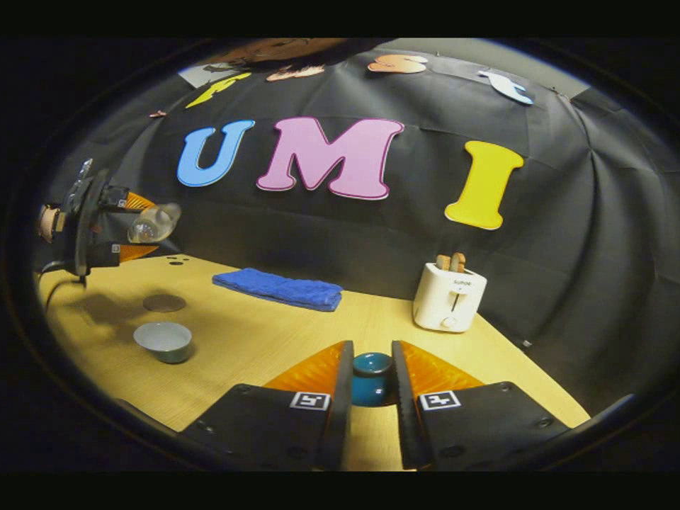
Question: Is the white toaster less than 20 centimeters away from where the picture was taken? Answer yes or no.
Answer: no

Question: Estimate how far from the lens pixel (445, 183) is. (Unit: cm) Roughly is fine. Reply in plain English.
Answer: Roughly 52 centimeters.

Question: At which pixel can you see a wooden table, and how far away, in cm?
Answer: (256, 340), 32 centimeters

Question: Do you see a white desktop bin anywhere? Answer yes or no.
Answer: no

